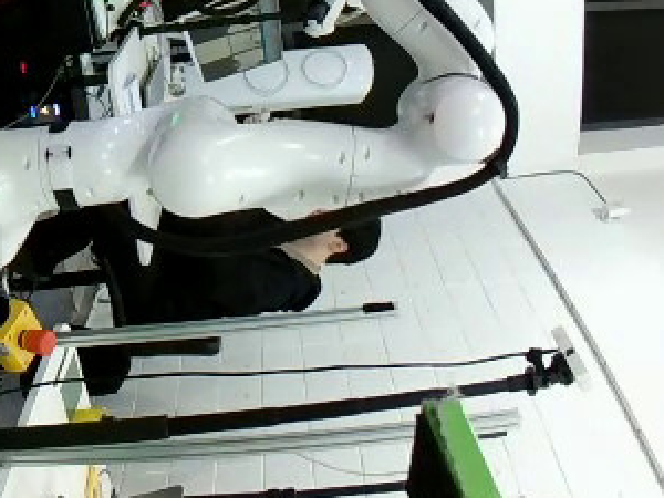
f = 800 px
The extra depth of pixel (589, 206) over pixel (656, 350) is 1.22 meters.
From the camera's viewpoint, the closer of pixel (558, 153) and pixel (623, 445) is pixel (623, 445).
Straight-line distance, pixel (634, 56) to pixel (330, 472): 3.87 meters.
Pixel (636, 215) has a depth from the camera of 4.81 meters.
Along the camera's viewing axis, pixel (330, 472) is 3.07 meters out.
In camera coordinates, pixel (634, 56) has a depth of 5.38 meters.
